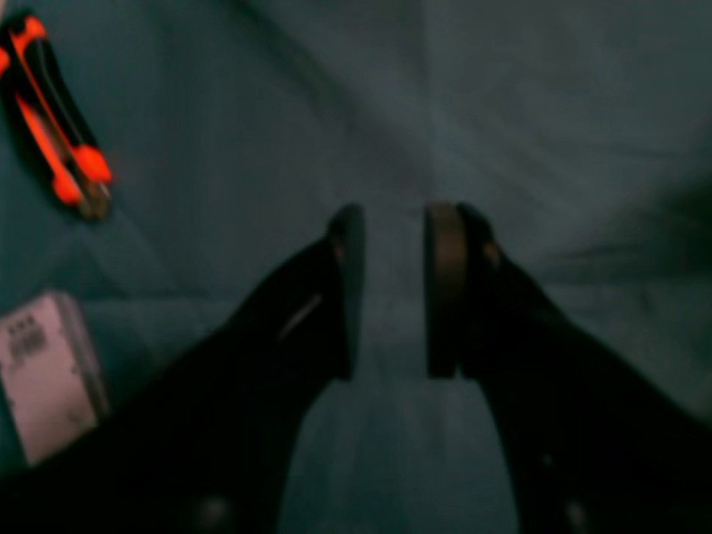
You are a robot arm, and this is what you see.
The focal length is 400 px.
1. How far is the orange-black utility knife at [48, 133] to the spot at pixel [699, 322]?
37.2 cm.
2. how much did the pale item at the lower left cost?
i can't tell its price from the photo.
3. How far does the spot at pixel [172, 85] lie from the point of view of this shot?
26.6 cm.
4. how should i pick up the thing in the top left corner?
grab it by the handle and keep clear of the ends in case a blade is out.
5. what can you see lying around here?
an orange and black tool, a pale box-like item, dark cloth
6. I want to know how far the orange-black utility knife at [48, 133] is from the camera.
27.3 cm.
